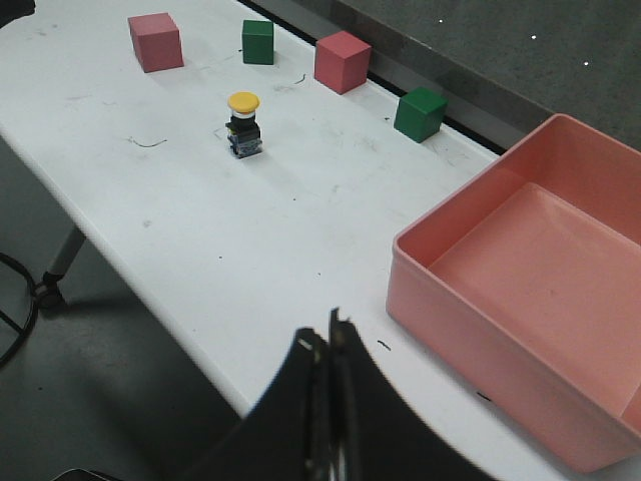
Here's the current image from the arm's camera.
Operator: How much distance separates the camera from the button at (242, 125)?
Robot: 23.7 in
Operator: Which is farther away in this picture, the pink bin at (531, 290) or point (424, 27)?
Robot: point (424, 27)
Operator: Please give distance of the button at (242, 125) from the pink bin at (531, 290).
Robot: 14.9 in
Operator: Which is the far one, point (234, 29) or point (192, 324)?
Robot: point (234, 29)
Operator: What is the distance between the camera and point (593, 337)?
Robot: 19.6 in
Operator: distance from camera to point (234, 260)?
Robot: 20.7 in
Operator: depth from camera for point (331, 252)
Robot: 21.5 in
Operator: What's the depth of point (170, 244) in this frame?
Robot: 21.0 in
